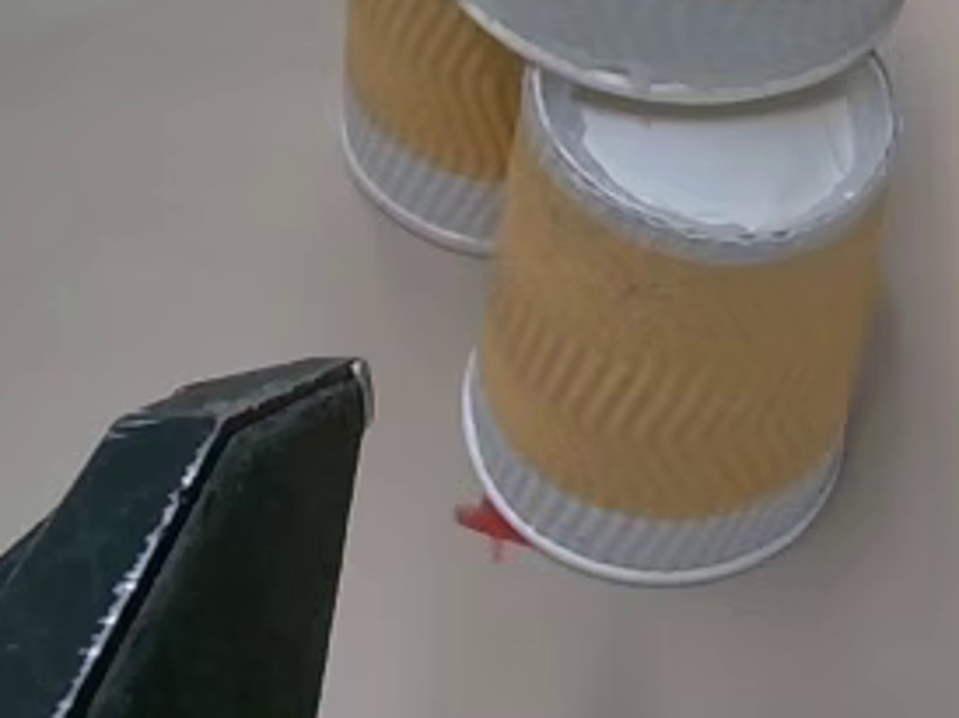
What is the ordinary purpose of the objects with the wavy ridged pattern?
They are normally used for holding drinks.
Can you estimate how wide the cups located at (663, 341) actually is?
5.7cm
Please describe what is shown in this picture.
A dark gripper finger is positioned near upside-down brown and grey paper cups, with another cup resting on top, on a plain pale surface bearing a red mark.
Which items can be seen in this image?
Paper cups, a dark gripper finger, and a red mark.
The cups located at (663, 341) are how far from the camera?
19.2cm
